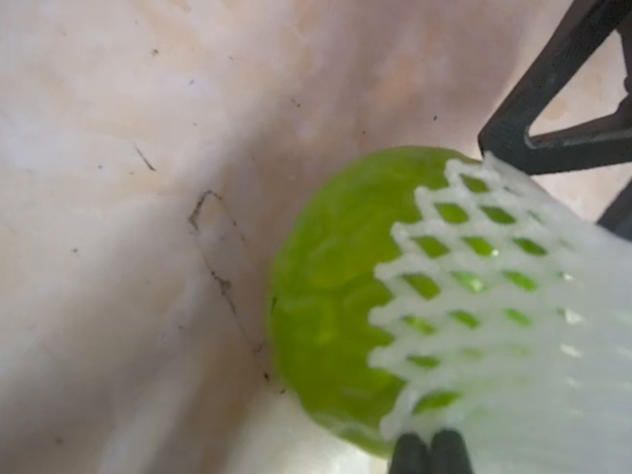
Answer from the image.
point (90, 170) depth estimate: 14.2cm
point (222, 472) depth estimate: 13.9cm
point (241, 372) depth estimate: 14.7cm
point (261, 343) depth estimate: 15.0cm
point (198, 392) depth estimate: 14.1cm
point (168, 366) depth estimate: 13.9cm
